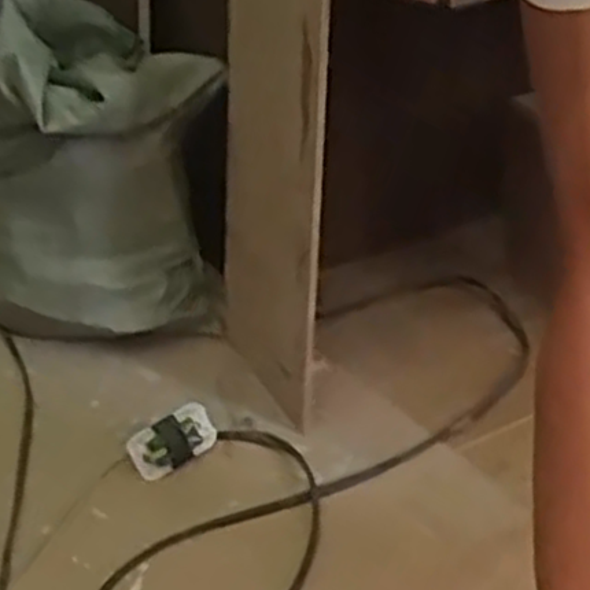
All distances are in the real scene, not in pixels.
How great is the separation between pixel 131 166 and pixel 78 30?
25.5cm

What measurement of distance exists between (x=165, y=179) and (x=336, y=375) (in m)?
0.440

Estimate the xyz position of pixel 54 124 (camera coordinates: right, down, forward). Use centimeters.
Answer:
(-35.1, -24.9, 144.7)

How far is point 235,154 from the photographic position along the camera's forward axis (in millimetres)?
1486

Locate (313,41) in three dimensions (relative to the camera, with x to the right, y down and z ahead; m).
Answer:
(0.023, -0.312, 1.214)

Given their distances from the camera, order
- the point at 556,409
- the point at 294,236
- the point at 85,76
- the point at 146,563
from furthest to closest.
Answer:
the point at 85,76, the point at 294,236, the point at 146,563, the point at 556,409

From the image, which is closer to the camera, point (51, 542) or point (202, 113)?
point (51, 542)

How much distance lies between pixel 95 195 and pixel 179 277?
207 mm

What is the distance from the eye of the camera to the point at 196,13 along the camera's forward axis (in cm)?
182.5

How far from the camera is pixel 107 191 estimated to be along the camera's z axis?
1586mm

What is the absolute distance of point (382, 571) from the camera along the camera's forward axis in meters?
1.126

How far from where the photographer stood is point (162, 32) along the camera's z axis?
1.787 meters

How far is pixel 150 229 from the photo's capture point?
1643mm

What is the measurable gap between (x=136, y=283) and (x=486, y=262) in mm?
693

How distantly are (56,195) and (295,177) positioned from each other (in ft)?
1.502

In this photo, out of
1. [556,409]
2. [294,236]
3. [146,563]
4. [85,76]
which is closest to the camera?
[556,409]

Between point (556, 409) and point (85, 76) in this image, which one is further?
point (85, 76)

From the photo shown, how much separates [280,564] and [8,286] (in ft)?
2.235

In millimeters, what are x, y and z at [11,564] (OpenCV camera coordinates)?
(-342, 325, 1204)

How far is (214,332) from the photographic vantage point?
5.572 ft

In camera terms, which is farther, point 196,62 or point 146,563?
point 196,62

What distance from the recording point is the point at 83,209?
1.582 m

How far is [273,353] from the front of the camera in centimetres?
143.8
